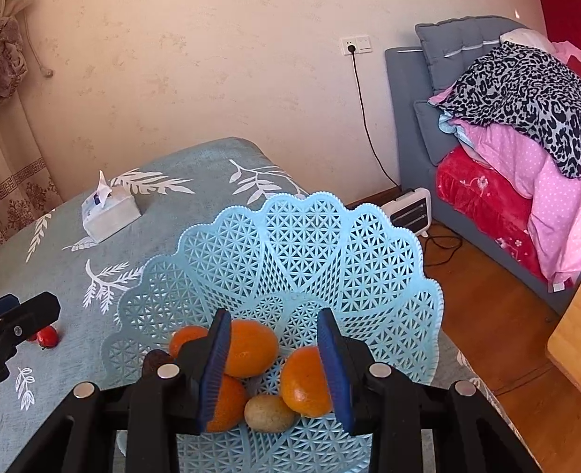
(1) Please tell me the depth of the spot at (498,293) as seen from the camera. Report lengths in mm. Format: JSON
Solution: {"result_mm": 955}
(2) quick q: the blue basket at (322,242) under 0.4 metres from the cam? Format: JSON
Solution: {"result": true}
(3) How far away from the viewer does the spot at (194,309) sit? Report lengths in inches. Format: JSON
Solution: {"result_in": 8.7}
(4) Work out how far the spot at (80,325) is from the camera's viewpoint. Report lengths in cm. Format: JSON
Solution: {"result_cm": 24.4}
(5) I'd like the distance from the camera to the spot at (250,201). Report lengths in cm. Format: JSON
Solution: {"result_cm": 36.4}
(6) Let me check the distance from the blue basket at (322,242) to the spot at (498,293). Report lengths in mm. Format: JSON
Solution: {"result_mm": 1143}
